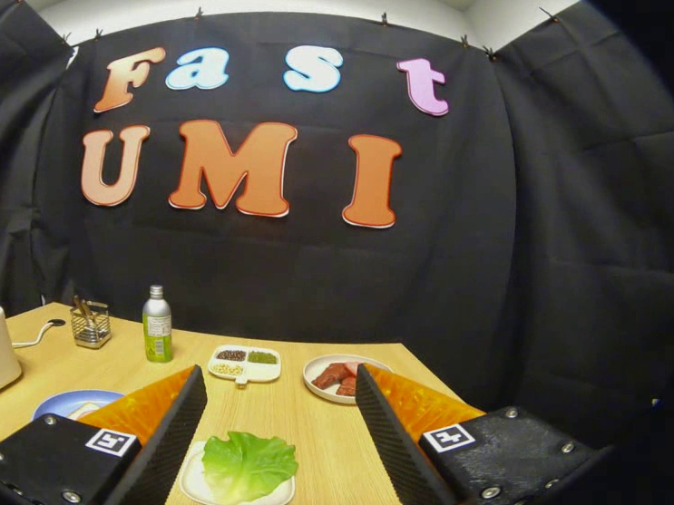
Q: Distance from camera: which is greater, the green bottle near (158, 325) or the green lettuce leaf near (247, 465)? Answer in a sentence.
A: The green bottle lies farther out.
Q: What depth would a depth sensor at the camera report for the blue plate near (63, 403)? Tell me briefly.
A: 9.5 in from the camera.
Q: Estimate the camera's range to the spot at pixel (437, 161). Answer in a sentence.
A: I'd estimate 34.9 in.
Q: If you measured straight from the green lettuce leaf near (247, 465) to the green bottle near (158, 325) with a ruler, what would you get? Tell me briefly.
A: About 15.0 in, straight-line.
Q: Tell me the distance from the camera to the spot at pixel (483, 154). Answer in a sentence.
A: I'd estimate 35.3 in.
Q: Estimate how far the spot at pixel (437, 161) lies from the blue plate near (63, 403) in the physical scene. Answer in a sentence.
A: It's about 45.1 in.
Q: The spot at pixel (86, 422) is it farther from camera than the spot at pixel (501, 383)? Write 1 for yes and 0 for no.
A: 0
